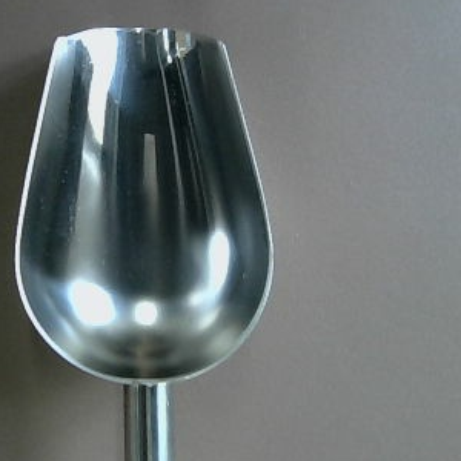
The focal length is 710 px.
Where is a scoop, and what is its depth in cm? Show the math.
Location: (143, 243)
Edges: (23, 302), (263, 302)
Span in the image = 263 - 23 = 240 px
True span: about 9.0 cm
Depth = focal length * true span / span in the image = 710 * 9.0 / 240 = 26.6 cm
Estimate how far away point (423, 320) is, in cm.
31.4
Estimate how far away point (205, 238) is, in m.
0.289
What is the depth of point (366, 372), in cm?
31.2
